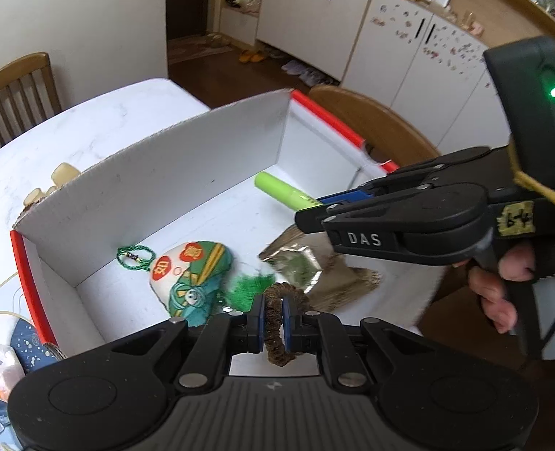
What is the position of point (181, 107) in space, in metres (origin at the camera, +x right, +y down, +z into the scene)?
(-0.151, -0.189, 0.386)

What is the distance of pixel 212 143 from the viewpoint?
0.236 metres

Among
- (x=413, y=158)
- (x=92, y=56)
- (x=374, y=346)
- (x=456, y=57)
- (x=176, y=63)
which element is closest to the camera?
(x=374, y=346)

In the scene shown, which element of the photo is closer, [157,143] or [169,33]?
[157,143]

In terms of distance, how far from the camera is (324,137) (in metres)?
0.255

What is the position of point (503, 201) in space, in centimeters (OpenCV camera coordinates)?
(9.2, -1.1, 8.2)

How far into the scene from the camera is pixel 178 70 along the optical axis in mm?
1905

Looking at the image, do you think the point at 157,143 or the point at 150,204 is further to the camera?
the point at 150,204

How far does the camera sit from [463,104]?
118.5 cm

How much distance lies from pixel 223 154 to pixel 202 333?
0.207 m

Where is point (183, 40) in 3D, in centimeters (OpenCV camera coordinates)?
(-95.7, -193.5, 221.6)

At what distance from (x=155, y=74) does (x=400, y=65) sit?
140.4 cm

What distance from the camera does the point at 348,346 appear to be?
0.074 metres

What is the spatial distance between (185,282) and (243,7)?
9.038 ft

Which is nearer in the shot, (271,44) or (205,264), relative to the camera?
(205,264)

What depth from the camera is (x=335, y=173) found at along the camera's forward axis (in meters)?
0.271

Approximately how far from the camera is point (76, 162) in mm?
296

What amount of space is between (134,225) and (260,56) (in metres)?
2.442

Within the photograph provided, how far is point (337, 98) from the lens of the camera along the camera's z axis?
46.3 cm

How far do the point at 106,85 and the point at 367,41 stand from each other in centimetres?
154.7

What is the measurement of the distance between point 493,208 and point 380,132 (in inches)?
16.19

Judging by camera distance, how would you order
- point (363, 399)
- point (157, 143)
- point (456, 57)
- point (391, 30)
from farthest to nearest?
point (391, 30) > point (456, 57) > point (157, 143) > point (363, 399)

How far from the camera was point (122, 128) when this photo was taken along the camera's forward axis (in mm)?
342
